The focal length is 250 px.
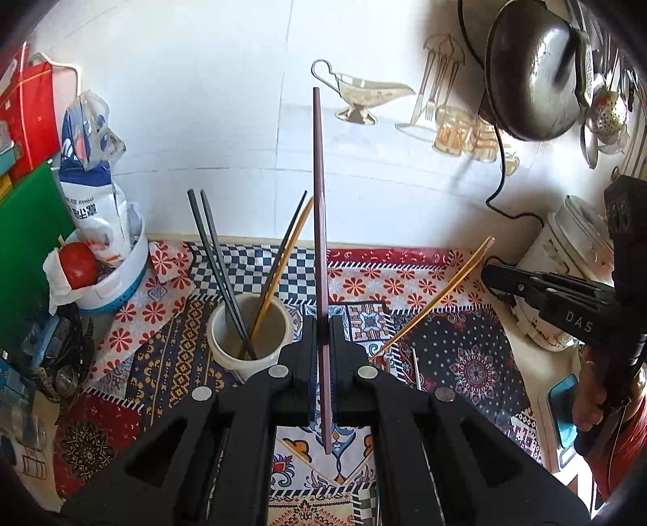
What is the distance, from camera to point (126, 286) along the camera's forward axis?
10.87 inches

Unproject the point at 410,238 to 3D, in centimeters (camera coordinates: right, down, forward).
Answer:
(15.8, -4.0, 43.7)

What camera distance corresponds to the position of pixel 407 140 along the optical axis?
0.31 meters

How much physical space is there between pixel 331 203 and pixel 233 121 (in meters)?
0.19

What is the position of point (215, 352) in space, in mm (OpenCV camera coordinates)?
(-108, 92, 220)

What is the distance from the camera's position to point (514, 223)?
0.42 metres

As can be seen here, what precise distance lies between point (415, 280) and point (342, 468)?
1.160 ft

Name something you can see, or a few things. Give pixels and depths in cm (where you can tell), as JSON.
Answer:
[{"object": "maroon chopstick", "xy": [320, 226]}, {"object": "white cup", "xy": [248, 316], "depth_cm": 27.2}, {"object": "patterned cloth", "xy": [404, 287], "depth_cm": 43.9}]

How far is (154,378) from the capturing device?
0.26m

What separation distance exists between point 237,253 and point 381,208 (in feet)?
0.85

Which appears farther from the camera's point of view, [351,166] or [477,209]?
[477,209]

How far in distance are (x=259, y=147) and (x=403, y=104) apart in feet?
0.66

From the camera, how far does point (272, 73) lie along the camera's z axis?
0.768 feet

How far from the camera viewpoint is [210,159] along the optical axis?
308mm

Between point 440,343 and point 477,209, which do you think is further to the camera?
point 477,209

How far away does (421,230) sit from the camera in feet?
1.39

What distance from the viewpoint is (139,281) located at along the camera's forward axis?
0.34m
